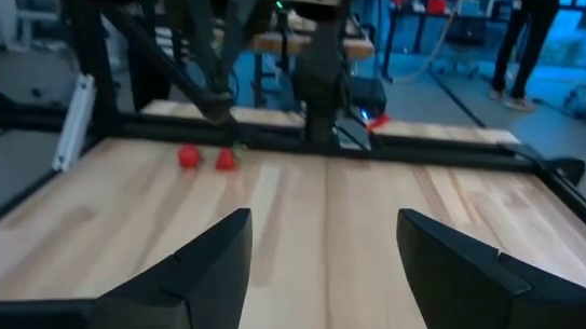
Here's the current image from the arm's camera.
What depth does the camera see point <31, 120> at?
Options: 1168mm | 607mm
607mm

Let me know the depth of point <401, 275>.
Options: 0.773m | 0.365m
0.365m

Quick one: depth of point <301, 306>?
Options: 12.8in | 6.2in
12.8in

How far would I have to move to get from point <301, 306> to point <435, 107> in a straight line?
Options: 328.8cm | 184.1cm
328.8cm

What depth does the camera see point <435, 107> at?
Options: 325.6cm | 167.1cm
325.6cm

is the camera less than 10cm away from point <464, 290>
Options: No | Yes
Yes

